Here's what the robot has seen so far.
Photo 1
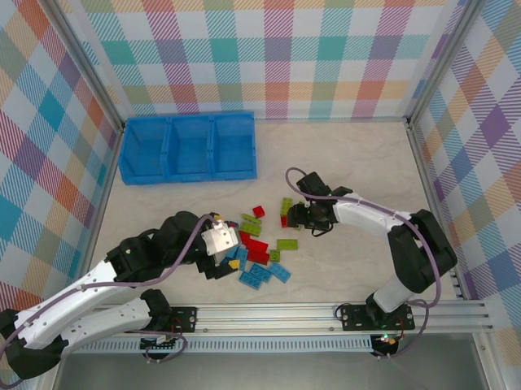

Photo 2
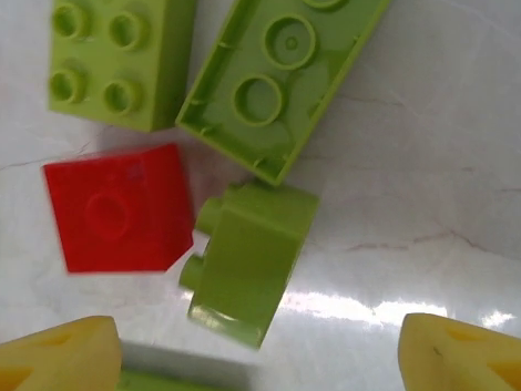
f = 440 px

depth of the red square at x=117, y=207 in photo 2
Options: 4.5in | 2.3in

4.5in

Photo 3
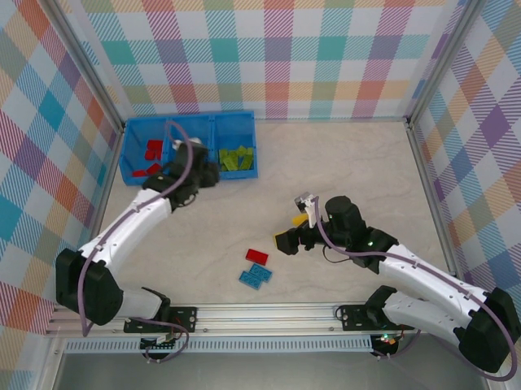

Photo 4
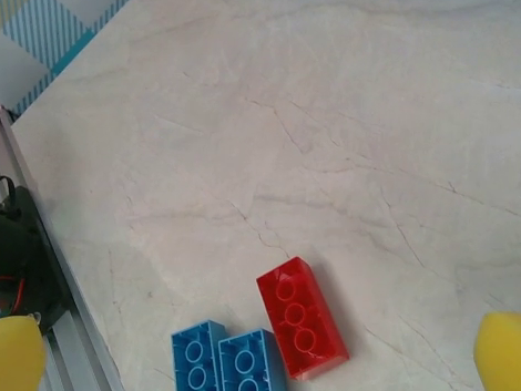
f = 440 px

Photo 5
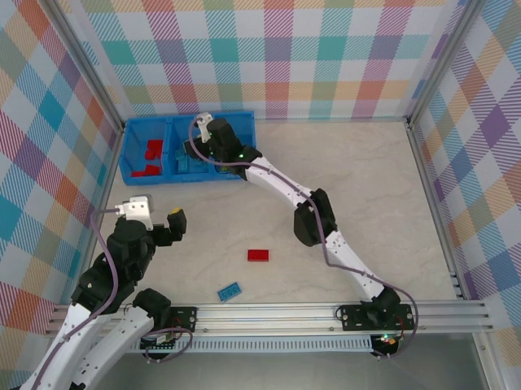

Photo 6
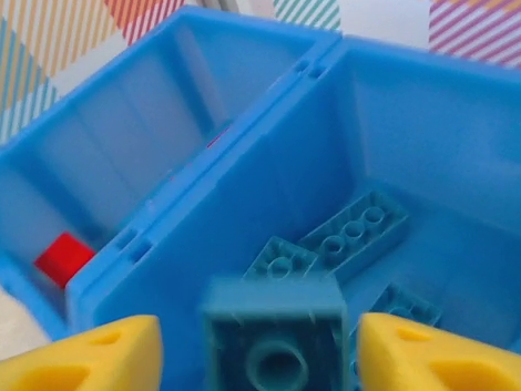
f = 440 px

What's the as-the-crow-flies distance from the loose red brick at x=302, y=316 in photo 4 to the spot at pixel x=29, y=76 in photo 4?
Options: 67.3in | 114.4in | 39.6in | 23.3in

23.3in

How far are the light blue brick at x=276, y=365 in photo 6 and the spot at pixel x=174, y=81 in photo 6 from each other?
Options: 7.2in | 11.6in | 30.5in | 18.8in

11.6in

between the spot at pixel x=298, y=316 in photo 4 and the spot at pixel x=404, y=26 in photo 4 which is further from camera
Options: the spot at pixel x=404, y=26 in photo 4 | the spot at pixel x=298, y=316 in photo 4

the spot at pixel x=404, y=26 in photo 4

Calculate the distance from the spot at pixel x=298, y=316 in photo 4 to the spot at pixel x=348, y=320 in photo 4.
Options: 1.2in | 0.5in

1.2in

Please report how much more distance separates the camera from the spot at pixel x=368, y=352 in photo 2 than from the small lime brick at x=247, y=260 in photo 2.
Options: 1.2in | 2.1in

1.2in

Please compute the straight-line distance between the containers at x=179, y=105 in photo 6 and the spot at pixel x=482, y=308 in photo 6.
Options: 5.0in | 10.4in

10.4in

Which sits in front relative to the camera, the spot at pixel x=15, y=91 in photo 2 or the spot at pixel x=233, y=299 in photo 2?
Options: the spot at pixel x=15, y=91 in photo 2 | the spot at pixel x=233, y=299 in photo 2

the spot at pixel x=233, y=299 in photo 2

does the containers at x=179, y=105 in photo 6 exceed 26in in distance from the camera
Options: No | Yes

No

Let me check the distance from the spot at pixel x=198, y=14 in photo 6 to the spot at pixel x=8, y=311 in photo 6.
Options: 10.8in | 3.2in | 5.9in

10.8in

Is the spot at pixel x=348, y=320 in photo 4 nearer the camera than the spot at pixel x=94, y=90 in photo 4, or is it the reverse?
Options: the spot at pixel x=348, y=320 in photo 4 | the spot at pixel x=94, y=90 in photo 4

the spot at pixel x=348, y=320 in photo 4

